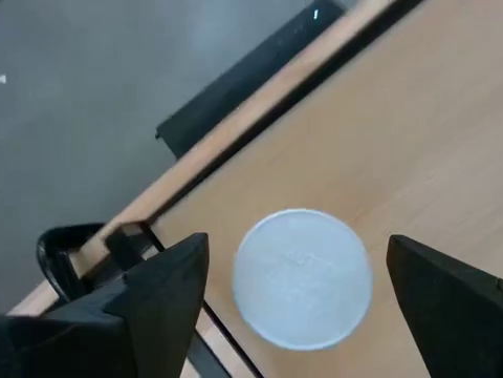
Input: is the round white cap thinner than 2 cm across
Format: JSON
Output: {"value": false}
